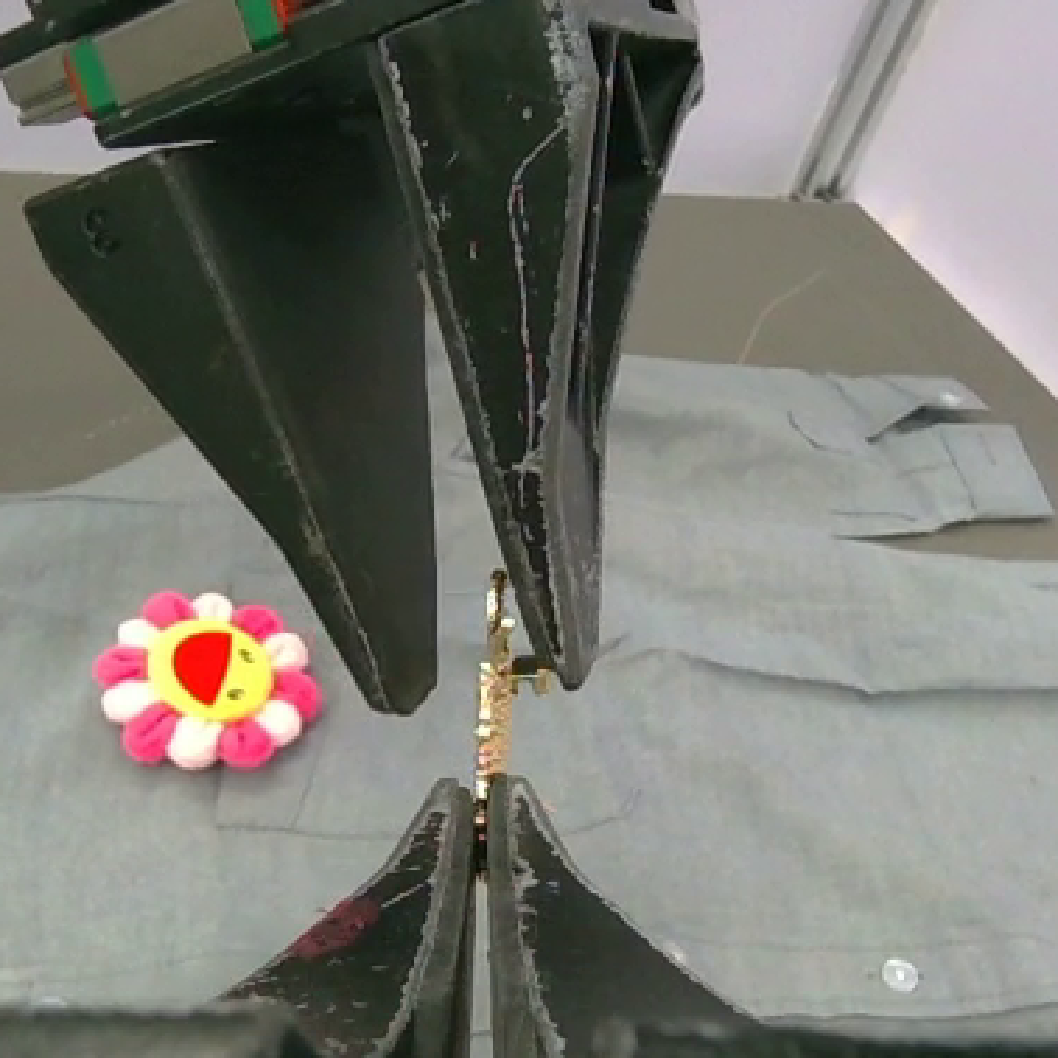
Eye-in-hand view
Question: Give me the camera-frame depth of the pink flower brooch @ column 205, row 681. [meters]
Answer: 0.349

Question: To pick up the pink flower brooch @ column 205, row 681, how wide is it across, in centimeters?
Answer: 6.9

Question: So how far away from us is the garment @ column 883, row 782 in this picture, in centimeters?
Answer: 41.2

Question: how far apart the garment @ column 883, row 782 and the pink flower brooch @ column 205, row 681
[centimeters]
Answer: 24.9

